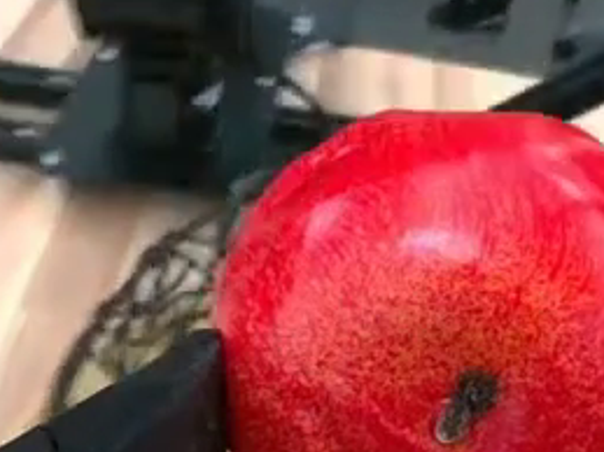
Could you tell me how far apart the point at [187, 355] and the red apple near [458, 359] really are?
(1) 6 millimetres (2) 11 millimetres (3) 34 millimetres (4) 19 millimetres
3
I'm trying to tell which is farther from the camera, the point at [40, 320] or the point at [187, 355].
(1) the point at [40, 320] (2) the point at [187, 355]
1
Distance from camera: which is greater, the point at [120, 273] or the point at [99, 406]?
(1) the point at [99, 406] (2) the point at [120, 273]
2
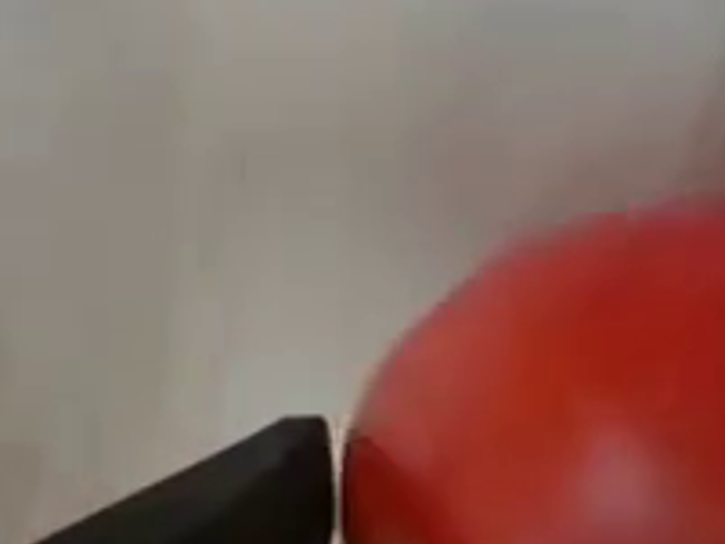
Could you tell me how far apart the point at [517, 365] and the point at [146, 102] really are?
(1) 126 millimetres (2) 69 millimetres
2
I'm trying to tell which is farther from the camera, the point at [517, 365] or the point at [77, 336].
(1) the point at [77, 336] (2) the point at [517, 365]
1
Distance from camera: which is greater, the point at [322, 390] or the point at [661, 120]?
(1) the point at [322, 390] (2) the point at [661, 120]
1
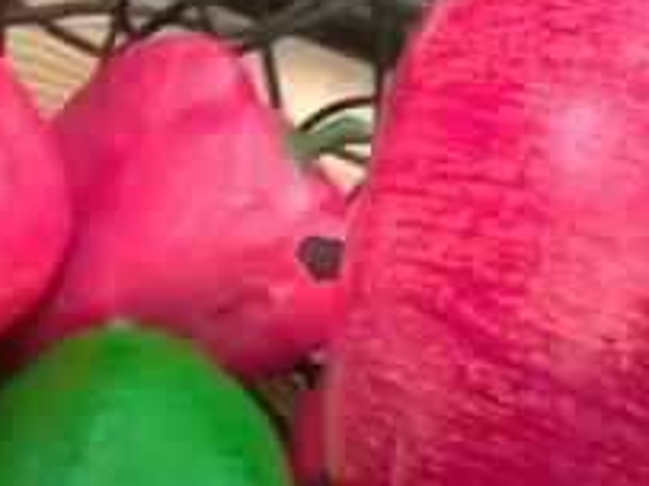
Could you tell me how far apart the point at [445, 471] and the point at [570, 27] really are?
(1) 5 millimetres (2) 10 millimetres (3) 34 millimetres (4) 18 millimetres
3
